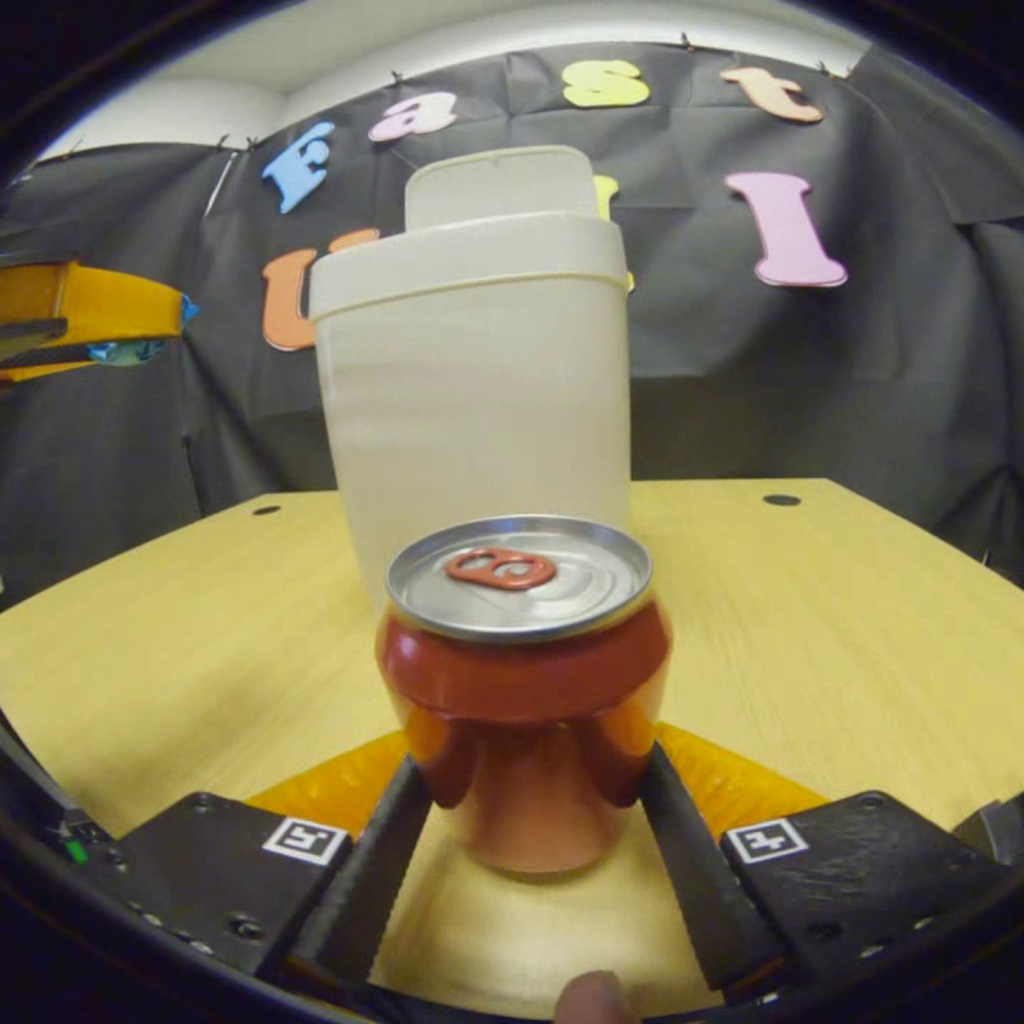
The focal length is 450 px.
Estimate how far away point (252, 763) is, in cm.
17.8
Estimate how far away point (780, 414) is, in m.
0.679
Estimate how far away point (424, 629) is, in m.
0.083
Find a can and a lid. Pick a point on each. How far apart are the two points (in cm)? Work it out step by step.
Can: pixel (525, 637), depth: about 7.6 cm
Lid: pixel (518, 578), depth: about 9.3 cm
Offset in the image plane: about 1.0 cm
Depth offset = 9.3 - 7.6 = 1.7 cm
Total distance = sqrt(offset in the image plane^2 + depth offset^2) = sqrt(1.0^2 + 1.7^2) = 2.0 cm
